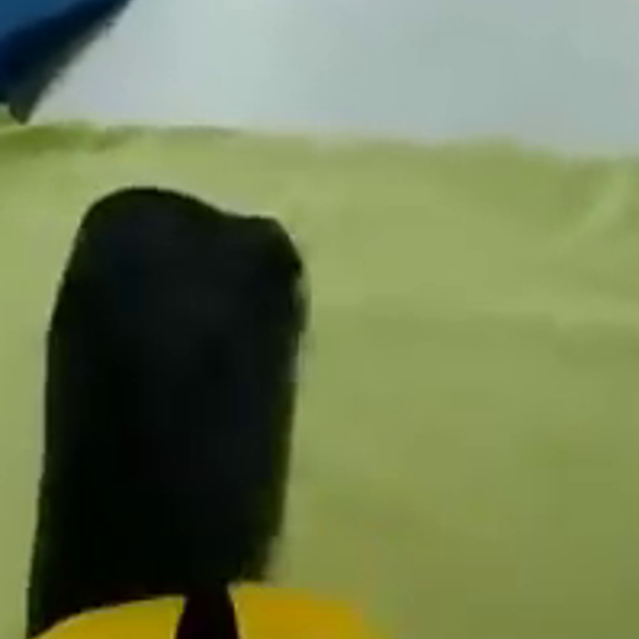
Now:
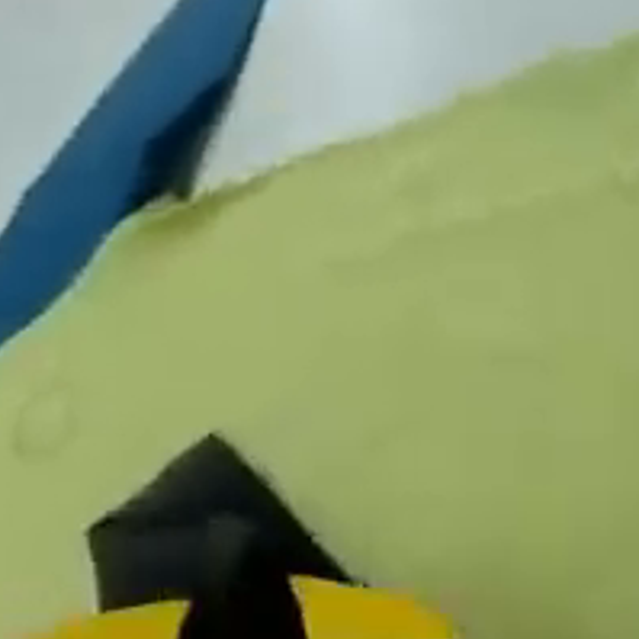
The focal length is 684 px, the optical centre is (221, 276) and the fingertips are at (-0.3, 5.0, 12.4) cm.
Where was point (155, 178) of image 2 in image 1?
out of view
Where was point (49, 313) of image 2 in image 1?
out of view
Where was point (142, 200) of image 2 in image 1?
out of view
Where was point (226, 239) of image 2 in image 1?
[53, 192]
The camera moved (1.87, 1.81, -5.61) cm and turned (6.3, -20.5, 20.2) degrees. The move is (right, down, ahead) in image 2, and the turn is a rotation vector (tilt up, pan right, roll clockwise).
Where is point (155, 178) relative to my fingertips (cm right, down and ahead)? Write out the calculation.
Same point in image 1: out of view, so can't triangulate
Estimated depth ≈ 30.2 cm
Right of the camera = (x - centre x) × depth / focal length = (155 - 221) × 30.2 / 684 = -2.9 cm
Down from the camera = (y - centre y) × depth / focal length = (178 - 276) × 30.2 / 684 = -4.3 cm
From the fingertips = (right, down, depth) - fingertips = (-2.9, -4.3, 30.2) - (-0.3, 5.0, 12.4) = (-2.6, -9.3, 17.8) cm
If I closed now, would that point be between the fingertips? no
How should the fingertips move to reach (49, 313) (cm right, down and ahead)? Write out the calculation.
Same point in image 1: out of view, so can't triangulate
Estimated depth ≈ 28.8 cm
Right of the camera ≈ -7.4 cm
Down from the camera ≈ 1.6 cm
From the fingertips = (right, down, depth) - fingertips = (-7.4, 1.6, 28.8) - (-0.3, 5.0, 12.4) = (-7.1, -3.4, 16.4) cm
If I closed now, would that point be between the fingertips? no
